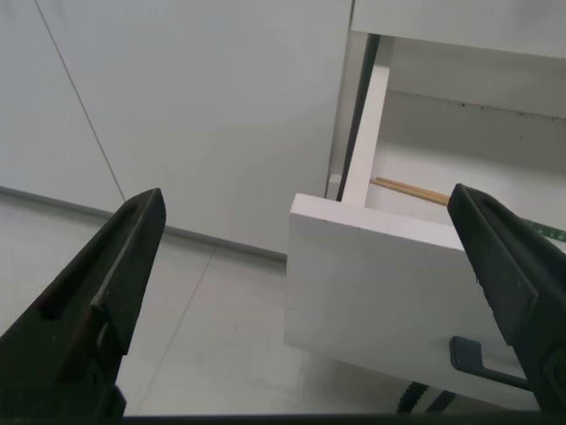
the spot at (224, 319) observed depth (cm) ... 65.8
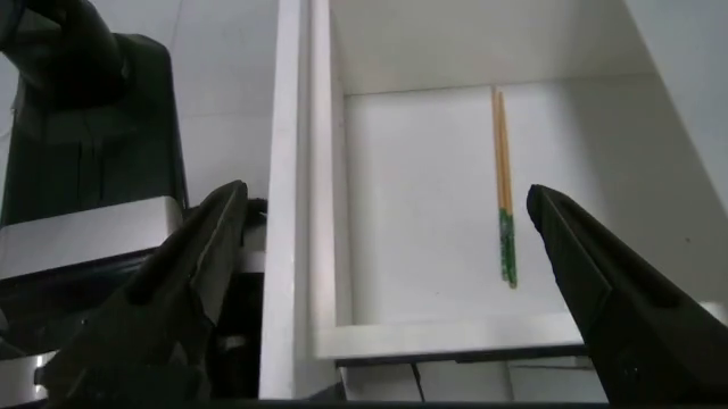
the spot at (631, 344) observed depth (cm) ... 7.3
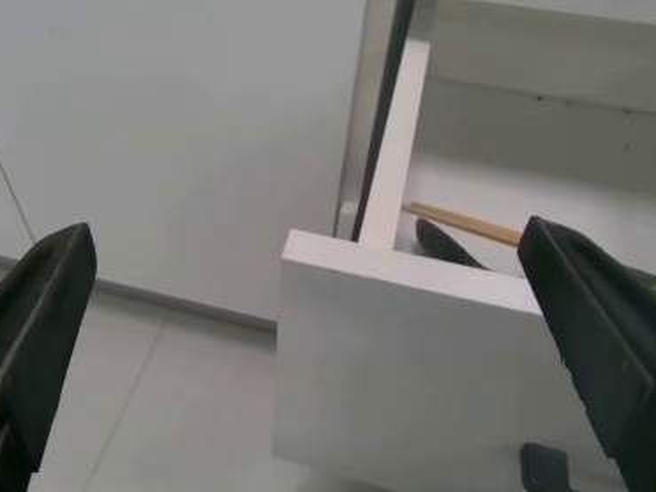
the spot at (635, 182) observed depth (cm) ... 54.1
